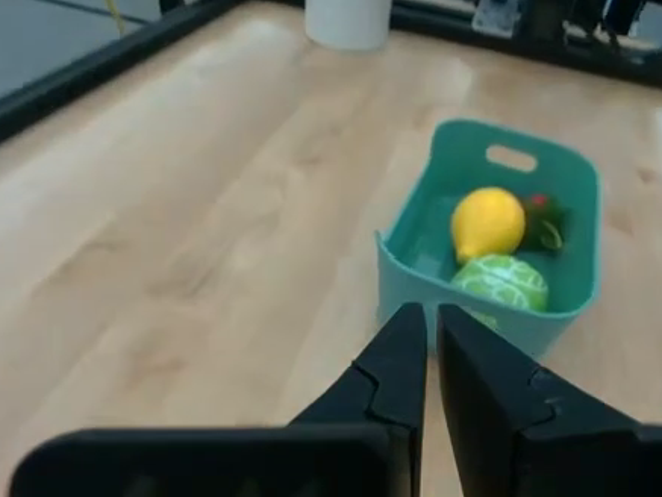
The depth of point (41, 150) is 36 cm.
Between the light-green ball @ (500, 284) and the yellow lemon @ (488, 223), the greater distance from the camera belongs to the yellow lemon.
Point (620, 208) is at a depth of 35 cm.
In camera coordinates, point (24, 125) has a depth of 38 cm.
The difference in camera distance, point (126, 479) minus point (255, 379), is -20 cm.
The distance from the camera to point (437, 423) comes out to 22 cm.
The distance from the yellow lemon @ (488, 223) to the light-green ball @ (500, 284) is 5 cm.
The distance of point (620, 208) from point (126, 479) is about 39 cm.
